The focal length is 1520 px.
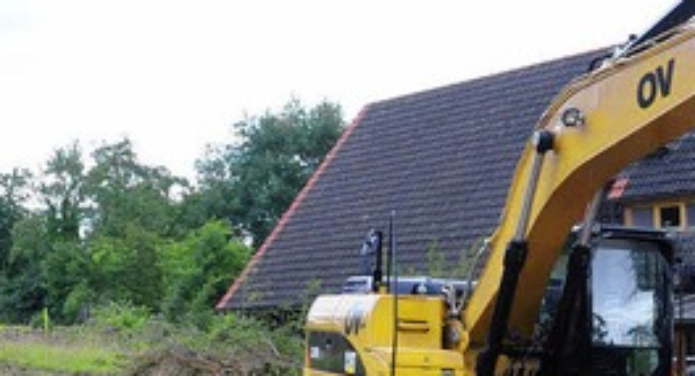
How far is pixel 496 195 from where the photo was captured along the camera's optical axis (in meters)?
26.9

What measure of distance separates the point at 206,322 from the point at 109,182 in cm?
4709

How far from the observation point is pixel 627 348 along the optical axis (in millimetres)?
13272

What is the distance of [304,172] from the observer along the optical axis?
55.9 m

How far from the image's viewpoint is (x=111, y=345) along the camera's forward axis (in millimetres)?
27805

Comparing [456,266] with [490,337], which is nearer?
[490,337]

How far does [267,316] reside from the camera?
27.5 metres

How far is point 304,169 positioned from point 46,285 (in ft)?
49.8

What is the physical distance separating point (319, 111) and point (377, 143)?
2458 cm

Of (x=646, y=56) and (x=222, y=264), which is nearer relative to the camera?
(x=646, y=56)

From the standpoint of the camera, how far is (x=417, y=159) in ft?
98.6

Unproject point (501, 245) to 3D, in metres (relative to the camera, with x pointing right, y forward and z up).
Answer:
(1.20, 12.15, -0.46)

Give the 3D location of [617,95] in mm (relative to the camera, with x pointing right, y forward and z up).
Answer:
(1835, 10777, 625)

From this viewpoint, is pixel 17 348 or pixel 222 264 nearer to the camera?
pixel 17 348

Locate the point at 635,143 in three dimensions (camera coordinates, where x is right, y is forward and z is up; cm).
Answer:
(195, 1071, 30)

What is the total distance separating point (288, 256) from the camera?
30.1 m

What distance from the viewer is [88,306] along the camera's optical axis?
56.7 meters

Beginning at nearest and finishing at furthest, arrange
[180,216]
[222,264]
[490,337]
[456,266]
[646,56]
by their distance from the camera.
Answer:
1. [646,56]
2. [490,337]
3. [456,266]
4. [222,264]
5. [180,216]

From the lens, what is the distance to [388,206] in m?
29.0

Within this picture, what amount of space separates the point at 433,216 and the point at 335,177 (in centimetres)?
408

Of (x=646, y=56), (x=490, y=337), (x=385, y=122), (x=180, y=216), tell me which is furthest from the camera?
(x=180, y=216)

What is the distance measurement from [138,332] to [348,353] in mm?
15314

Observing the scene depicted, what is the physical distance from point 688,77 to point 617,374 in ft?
13.1
